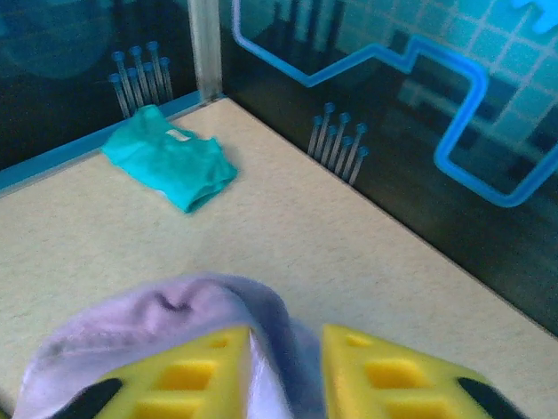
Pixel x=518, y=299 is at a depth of 53.1 cm.
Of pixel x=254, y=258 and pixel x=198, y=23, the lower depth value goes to pixel x=254, y=258.
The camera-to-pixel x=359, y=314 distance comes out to 51.4 cm.
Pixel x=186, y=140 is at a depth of 66.2 cm.
